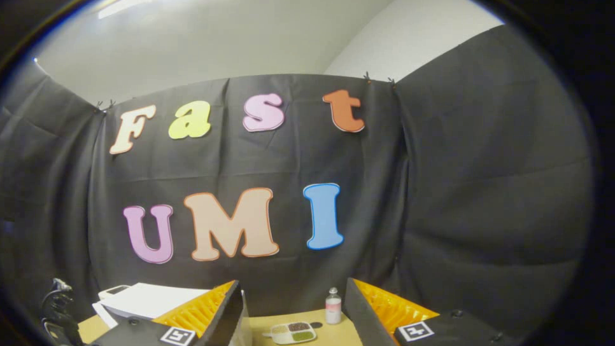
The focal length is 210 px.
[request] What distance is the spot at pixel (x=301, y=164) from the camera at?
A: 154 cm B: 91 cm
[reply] B
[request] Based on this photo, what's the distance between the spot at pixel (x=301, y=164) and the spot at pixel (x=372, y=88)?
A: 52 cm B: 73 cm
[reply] B
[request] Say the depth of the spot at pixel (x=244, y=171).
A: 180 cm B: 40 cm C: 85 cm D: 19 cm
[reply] C
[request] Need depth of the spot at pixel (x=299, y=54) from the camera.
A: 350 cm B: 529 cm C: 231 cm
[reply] C
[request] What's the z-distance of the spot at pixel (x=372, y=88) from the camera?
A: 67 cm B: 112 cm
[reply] B
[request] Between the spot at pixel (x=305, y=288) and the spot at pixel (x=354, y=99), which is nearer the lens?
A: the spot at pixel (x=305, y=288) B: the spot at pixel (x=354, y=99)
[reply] A
